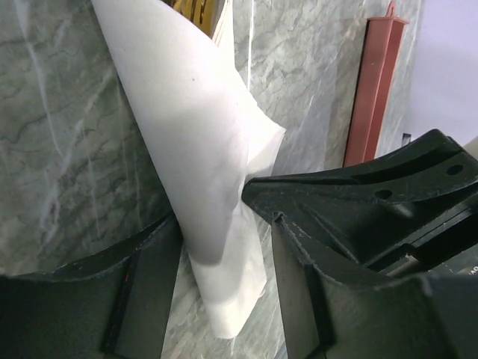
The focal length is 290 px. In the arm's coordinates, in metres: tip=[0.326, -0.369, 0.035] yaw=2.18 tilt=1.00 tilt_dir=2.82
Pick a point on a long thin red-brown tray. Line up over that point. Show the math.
Long thin red-brown tray: pixel (385, 29)
Where the gripper would land: (221, 214)
Gap right in the picture ≈ 0.216 m
Gap up in the picture ≈ 0.107 m
Picture right, in the arm's axes = (cos(yaw), sin(yaw)) = (cos(2.18), sin(2.18)) = (-0.572, 0.820)
Picture up, in the arm's axes = (-sin(yaw), cos(yaw)) = (-0.820, -0.572)
Move = gap right × picture right + gap up × picture up = 0.216 × (-0.572, 0.820) + 0.107 × (-0.820, -0.572) = (-0.211, 0.116) m
Goal = tip + move = (0.326, -0.369) + (-0.211, 0.116) = (0.115, -0.253) m
Length of the move = √((-0.211)² + 0.116²) = 0.241 m
Lined up already (within 0.02 m)? 0.241 ≥ 0.02, so no
